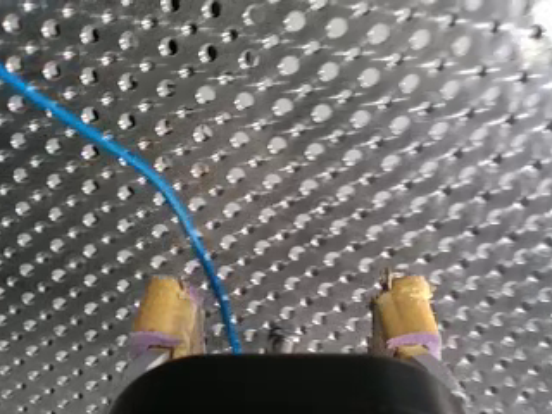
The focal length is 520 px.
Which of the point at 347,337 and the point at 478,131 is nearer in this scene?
the point at 478,131

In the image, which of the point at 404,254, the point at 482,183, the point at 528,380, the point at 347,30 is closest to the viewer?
the point at 347,30

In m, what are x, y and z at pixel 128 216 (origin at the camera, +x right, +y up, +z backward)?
(-0.084, -0.005, -0.297)

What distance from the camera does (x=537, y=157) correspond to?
10.06 inches

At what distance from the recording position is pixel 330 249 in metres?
0.29

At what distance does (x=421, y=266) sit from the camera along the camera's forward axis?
0.950 ft

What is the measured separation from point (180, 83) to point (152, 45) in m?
0.02

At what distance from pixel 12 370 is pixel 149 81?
0.22 meters

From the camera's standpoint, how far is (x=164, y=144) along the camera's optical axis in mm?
277

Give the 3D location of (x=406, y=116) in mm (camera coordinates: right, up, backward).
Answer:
(64, 44, -256)

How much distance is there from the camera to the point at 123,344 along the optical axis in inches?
12.97

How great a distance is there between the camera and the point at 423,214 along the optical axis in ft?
0.91

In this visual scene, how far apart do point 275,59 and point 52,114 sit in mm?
118

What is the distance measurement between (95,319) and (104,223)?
0.07 m

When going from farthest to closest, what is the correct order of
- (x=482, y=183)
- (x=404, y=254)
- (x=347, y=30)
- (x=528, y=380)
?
1. (x=528, y=380)
2. (x=404, y=254)
3. (x=482, y=183)
4. (x=347, y=30)

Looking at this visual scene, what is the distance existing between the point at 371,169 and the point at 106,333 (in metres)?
0.20

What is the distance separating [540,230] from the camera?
0.900 feet

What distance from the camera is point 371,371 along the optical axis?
3.33 inches

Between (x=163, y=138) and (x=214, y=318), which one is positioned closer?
(x=163, y=138)

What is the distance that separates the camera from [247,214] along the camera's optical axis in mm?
289

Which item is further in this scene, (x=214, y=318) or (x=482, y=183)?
(x=214, y=318)

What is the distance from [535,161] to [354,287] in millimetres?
116

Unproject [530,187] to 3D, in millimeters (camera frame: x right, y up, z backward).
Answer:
(130, 10, -265)
